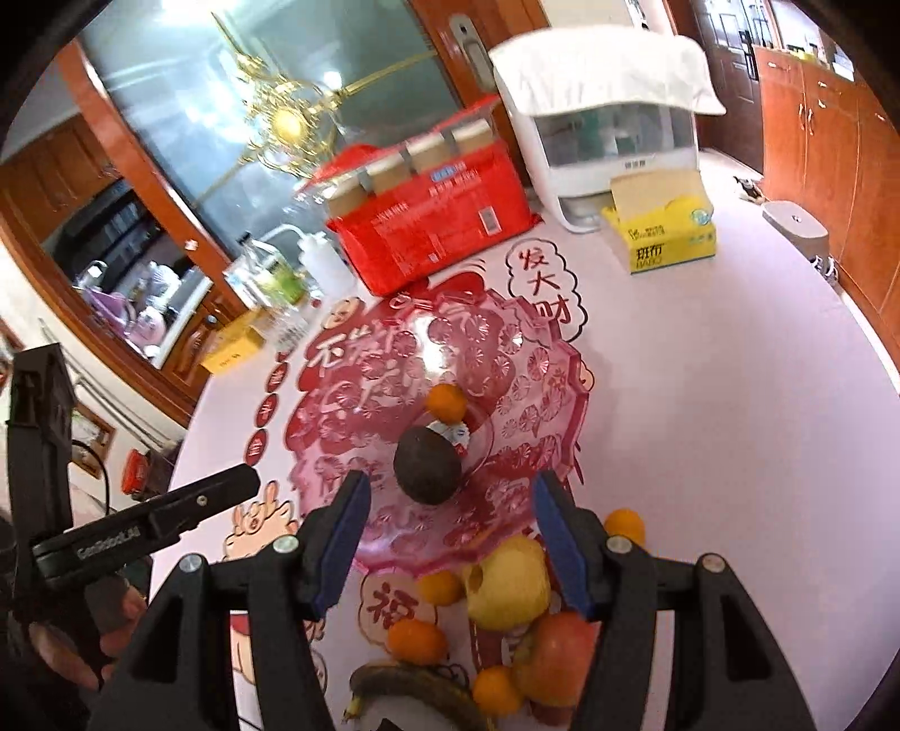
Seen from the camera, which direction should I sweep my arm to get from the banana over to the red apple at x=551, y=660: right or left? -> right
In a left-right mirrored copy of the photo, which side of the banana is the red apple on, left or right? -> left
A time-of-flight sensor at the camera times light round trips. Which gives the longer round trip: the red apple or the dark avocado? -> the dark avocado
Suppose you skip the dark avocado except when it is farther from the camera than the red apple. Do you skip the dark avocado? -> no
